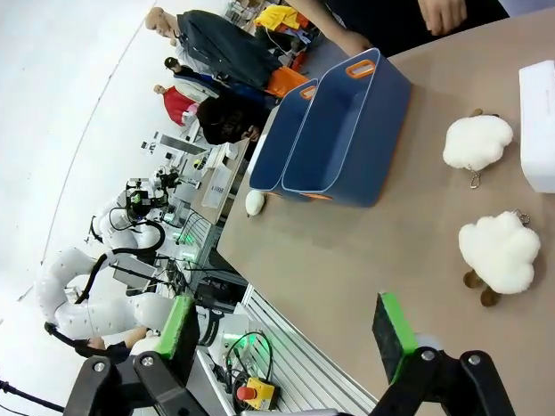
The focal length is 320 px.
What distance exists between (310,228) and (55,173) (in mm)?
4383

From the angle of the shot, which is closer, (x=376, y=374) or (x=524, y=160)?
(x=524, y=160)

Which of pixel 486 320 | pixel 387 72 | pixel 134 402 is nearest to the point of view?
pixel 134 402

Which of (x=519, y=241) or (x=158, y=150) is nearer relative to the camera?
(x=519, y=241)

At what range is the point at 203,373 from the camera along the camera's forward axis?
3.606 ft

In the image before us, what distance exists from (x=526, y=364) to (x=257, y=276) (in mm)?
658

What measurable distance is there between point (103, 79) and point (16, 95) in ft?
4.467

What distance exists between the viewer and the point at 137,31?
154.48 inches

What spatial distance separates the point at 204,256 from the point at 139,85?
3263mm

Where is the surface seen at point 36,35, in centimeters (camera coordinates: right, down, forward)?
(-345.3, -250.9, 320.8)

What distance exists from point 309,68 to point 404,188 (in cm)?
311.0

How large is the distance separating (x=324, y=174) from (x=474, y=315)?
0.442 meters

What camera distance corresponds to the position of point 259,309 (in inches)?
40.89

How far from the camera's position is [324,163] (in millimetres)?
678

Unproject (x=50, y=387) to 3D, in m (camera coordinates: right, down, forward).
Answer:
(-2.919, 2.299, 2.921)

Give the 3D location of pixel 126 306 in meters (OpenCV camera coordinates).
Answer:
(-0.457, 0.297, 0.868)

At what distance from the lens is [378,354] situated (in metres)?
0.395

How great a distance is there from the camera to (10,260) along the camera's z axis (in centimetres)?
346.0

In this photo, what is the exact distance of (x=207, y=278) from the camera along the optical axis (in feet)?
7.048

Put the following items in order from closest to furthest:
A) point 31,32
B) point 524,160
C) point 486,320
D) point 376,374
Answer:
point 524,160 < point 486,320 < point 376,374 < point 31,32

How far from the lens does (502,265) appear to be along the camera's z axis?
0.848 feet

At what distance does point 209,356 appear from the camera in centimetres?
118.5

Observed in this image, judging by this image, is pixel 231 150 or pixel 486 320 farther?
pixel 231 150
